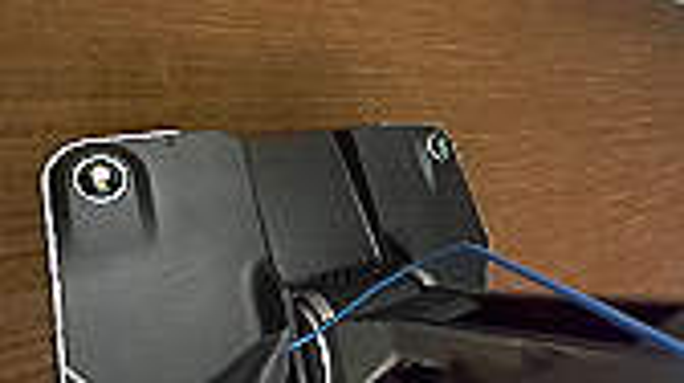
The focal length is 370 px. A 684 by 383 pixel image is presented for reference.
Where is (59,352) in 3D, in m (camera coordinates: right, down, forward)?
(-0.282, 0.161, 0.369)

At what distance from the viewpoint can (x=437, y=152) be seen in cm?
69.4

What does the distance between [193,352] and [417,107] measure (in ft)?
2.296

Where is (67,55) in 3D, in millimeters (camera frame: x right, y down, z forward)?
(-484, -240, 652)

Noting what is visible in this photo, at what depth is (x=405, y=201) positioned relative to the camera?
625 millimetres

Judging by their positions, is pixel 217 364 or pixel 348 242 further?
pixel 348 242

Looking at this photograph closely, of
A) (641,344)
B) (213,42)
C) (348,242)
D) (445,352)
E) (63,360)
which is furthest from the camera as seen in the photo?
(213,42)

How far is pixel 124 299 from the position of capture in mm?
410

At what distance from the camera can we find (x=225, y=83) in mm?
766

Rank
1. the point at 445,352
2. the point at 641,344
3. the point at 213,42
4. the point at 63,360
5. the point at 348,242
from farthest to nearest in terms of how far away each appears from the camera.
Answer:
the point at 213,42 → the point at 348,242 → the point at 63,360 → the point at 445,352 → the point at 641,344

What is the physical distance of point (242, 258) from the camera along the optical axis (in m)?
0.470

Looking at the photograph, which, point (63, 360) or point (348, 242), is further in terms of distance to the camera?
point (348, 242)

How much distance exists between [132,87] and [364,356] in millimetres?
654

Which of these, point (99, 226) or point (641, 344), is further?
point (99, 226)

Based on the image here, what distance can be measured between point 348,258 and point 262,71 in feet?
1.510

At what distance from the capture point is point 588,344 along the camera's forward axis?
8.00 inches

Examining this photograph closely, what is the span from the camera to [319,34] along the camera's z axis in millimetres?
866

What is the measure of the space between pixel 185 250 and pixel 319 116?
40.6 cm

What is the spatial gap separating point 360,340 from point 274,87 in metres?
0.576

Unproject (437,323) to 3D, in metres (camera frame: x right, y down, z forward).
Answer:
(0.079, 0.109, 0.304)

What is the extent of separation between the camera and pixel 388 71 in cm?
90.8

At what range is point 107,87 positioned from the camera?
0.682 meters
